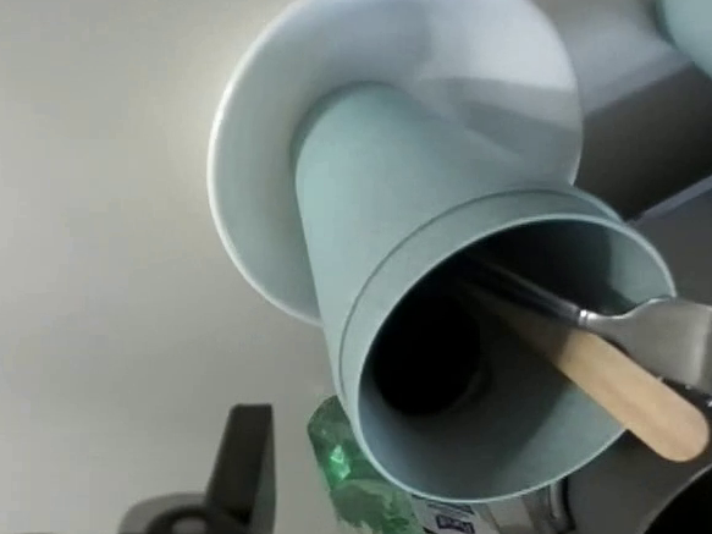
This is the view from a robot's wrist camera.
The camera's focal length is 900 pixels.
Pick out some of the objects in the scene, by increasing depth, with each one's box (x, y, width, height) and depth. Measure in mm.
- wooden utensil handle: [473, 291, 238, 171], 202 mm
- light green cup: [296, 84, 377, 418], 230 mm

